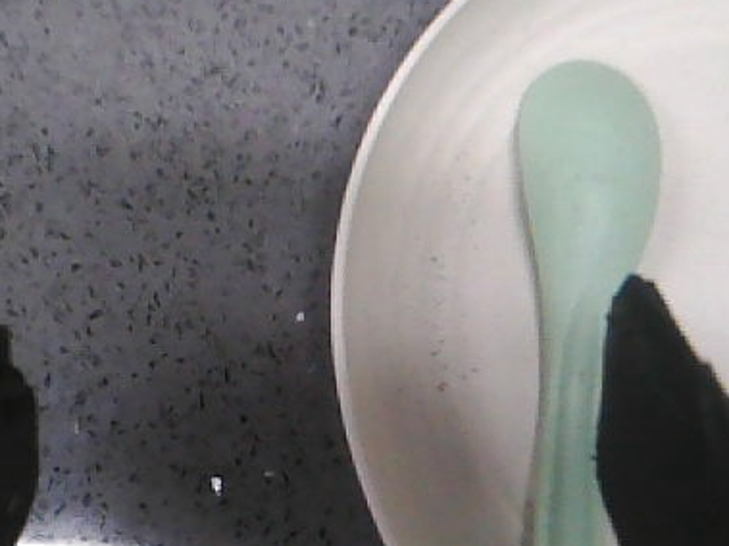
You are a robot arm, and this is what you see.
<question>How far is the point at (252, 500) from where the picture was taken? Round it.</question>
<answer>0.23 m</answer>
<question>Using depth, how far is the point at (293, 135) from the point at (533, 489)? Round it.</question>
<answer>0.11 m</answer>
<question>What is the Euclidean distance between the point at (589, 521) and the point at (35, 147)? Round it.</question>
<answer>0.17 m</answer>
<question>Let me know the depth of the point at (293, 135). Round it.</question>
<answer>0.25 m</answer>
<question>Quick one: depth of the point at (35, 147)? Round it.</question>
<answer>0.24 m</answer>
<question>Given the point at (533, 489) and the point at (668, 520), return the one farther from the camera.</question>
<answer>the point at (533, 489)</answer>
